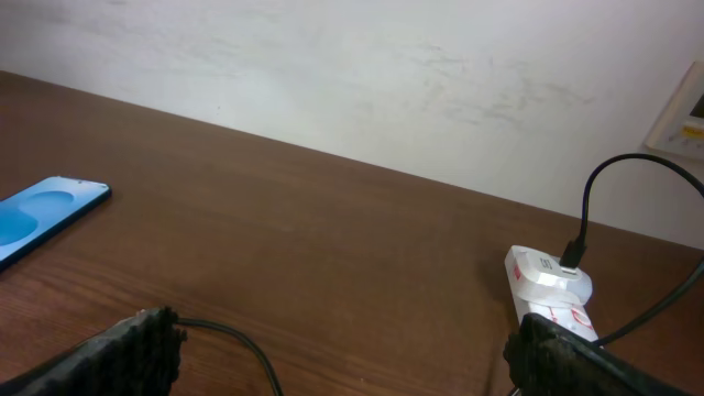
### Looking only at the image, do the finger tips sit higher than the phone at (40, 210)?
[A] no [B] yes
A

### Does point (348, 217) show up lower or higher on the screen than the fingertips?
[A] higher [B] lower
A

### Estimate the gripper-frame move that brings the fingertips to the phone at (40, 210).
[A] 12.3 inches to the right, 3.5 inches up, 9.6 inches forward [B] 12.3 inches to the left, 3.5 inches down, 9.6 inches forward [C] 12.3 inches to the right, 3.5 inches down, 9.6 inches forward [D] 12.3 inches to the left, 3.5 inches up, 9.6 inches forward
B

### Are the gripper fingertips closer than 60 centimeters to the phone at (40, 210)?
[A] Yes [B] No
A

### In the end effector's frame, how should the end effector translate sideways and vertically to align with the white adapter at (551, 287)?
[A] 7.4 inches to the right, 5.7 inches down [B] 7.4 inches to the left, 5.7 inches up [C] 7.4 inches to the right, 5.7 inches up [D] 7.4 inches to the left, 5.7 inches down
A

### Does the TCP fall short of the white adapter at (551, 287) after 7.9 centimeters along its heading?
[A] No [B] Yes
B

